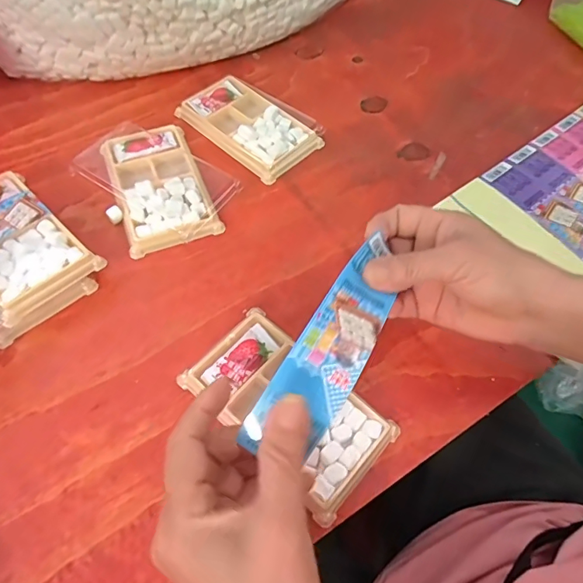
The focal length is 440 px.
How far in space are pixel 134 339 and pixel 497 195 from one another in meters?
0.339

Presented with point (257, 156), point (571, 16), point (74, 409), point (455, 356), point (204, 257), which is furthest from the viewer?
point (571, 16)

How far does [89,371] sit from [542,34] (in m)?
0.638

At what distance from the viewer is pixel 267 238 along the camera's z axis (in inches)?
15.24

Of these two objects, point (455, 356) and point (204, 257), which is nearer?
point (455, 356)

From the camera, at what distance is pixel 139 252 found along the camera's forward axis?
14.42 inches

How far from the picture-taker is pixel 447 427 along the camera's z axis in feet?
1.014

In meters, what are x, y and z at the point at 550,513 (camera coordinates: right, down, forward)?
(0.185, 0.159, 0.315)

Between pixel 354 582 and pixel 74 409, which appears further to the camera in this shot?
pixel 354 582

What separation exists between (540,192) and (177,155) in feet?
1.107

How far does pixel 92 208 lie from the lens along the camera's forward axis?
1.276 feet

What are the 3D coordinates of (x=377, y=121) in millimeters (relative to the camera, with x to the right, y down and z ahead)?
(90, -176, 458)

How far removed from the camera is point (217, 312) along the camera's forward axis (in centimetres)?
34.6

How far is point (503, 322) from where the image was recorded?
267mm

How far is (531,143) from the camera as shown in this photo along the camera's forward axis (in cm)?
43.8

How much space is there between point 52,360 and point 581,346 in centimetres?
35.3

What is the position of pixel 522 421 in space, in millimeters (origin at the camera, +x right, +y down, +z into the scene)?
(195, 110, 373)

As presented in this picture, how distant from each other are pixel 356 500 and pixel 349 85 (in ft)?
1.372

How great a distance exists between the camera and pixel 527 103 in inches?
18.90

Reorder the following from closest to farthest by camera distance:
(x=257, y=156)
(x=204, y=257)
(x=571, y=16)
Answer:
(x=204, y=257) → (x=257, y=156) → (x=571, y=16)

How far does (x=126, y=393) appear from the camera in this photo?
12.24 inches

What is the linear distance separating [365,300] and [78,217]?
0.267 m
